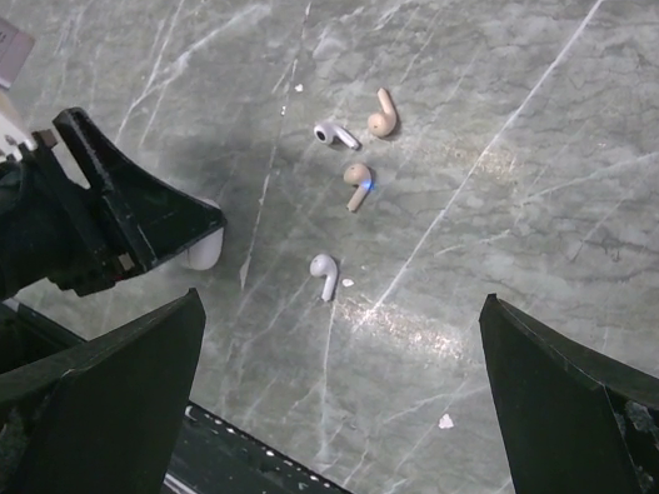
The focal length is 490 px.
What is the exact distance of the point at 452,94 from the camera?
0.969ft

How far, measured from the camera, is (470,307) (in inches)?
11.31

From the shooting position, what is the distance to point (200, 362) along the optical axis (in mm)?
394

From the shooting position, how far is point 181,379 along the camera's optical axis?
13.3 cm

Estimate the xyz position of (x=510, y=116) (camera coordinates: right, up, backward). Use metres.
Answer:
(0.105, 0.075, -0.278)

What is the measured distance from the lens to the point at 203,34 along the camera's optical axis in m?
0.40

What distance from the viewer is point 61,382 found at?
8.4 centimetres

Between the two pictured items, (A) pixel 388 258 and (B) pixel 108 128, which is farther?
(B) pixel 108 128

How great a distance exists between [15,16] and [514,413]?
24.62 inches

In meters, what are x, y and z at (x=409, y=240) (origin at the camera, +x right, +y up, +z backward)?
(0.051, 0.004, -0.308)

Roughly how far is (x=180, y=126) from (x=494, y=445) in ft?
1.09

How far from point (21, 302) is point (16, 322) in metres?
0.02

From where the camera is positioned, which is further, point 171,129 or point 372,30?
point 171,129

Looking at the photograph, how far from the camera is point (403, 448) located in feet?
1.01

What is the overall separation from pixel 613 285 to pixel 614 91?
0.10 metres

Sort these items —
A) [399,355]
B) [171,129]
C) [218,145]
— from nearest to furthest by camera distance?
[399,355]
[218,145]
[171,129]

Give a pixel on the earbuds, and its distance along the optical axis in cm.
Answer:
(357, 181), 31.7 cm

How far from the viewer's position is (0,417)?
6.9 cm
